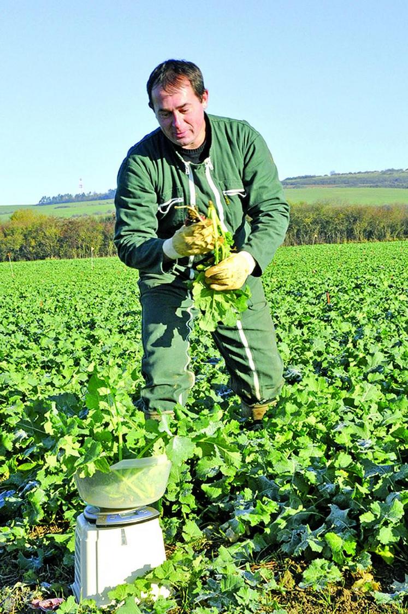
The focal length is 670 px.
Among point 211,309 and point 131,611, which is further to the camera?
point 211,309

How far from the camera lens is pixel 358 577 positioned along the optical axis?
2.82m

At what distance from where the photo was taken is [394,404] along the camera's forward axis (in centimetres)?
404

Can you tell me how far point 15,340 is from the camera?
30.6 feet

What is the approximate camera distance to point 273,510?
122 inches

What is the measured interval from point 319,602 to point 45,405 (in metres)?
1.87

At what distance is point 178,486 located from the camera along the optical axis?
3.52 m

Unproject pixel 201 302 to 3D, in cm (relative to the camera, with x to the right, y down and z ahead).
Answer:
(-1, -3, 364)

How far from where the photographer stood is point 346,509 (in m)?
3.06

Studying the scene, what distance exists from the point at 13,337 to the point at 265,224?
22.0ft

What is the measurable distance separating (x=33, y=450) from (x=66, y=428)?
1.28m

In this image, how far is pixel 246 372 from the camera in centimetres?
427

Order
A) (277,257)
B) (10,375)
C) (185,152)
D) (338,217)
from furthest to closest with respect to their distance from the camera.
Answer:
(338,217) → (277,257) → (10,375) → (185,152)

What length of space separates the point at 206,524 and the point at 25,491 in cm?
114

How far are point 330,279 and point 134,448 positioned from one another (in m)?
14.4

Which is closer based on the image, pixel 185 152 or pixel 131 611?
pixel 131 611

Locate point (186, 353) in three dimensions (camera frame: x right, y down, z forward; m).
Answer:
(-0.10, 0.28, 4.02)

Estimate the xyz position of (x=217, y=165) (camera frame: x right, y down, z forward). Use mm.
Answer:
(79, -812, 3879)

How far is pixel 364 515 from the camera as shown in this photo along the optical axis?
2854mm

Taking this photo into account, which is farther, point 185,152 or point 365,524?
point 185,152

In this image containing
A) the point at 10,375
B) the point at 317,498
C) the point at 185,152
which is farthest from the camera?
the point at 10,375

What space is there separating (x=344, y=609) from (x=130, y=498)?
3.08 ft

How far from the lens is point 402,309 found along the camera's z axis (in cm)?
945
